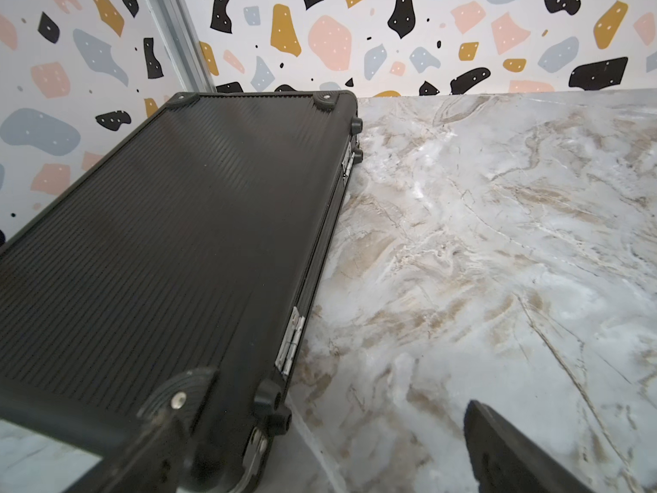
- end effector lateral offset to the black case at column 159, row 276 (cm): 9.4 left
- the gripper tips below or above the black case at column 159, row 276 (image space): below
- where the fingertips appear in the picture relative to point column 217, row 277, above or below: below
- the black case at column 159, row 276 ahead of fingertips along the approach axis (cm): 8.0
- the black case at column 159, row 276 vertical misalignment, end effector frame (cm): 0.4 up
